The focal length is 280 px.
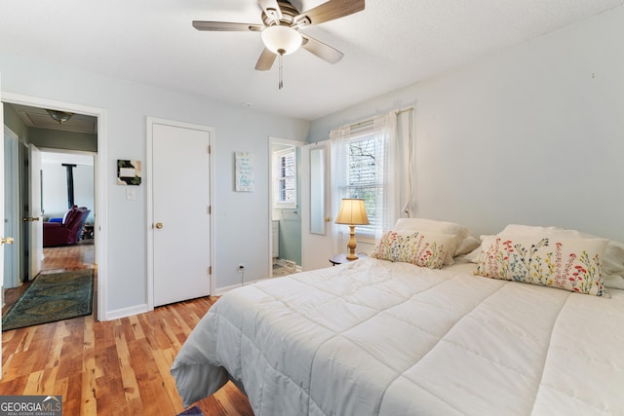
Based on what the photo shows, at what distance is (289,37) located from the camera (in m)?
1.67

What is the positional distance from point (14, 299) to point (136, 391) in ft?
9.28

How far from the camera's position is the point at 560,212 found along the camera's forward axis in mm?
2010

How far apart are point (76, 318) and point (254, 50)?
3.10 meters

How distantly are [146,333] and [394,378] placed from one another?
2.46m

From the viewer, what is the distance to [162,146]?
3023 millimetres

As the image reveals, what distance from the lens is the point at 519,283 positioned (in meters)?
1.61

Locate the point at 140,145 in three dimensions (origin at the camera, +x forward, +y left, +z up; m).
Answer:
(2.91, 1.80, 0.66)

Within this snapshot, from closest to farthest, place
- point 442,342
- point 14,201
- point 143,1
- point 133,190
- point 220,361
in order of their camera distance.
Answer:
point 442,342 < point 220,361 < point 143,1 < point 133,190 < point 14,201

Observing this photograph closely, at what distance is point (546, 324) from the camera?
42.4 inches

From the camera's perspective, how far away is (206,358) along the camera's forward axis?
1.48 metres

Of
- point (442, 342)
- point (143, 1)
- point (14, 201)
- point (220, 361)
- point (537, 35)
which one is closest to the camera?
point (442, 342)

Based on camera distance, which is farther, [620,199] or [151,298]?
[151,298]

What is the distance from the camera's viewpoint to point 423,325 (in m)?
1.06

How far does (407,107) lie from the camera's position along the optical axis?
294cm

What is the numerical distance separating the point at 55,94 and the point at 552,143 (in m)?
4.15

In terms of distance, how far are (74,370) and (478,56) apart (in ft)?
12.9

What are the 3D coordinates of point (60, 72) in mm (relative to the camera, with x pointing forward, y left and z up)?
(2504, 2278, 1230)

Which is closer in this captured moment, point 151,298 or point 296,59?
point 296,59

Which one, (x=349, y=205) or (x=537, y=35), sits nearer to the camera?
(x=537, y=35)

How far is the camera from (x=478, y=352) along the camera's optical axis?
880mm

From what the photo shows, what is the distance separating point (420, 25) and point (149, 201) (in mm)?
2948

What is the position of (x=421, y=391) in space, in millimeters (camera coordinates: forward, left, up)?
(709, -282, -471)
